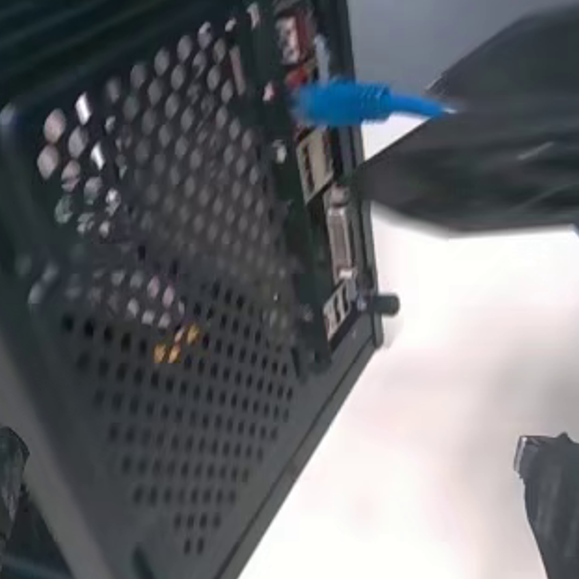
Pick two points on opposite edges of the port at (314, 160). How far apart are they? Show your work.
Real size ≈ 2.0 cm
Edge pixels: (309, 133), (320, 190)
Size in pixels = √((320 - 309)² + (190 - 133)²) = 58 px
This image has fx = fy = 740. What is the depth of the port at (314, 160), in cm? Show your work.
Depth = focal length · real size / size in pixels = 740 · 2.0 / 58 = 25.5 cm
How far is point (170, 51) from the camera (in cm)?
17.5
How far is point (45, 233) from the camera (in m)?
0.15
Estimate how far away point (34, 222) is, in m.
0.14
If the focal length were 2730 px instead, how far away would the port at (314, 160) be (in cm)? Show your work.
Depth = focal length · real size / size in pixels = 2730 · 2.0 / 58 = 94.1 cm
